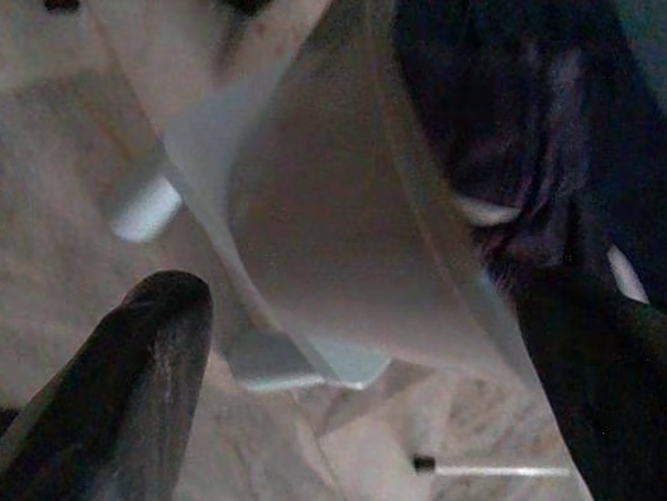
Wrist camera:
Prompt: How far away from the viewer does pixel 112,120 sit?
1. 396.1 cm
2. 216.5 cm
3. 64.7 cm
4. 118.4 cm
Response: 3

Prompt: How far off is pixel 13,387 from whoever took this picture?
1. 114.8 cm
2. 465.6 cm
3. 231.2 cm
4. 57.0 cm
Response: 4

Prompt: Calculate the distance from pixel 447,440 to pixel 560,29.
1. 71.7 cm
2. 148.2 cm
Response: 1

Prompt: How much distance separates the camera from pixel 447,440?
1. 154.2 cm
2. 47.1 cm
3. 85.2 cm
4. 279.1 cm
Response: 3

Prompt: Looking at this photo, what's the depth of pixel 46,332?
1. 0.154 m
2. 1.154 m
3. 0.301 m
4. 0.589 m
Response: 4

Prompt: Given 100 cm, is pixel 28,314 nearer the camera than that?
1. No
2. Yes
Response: 2

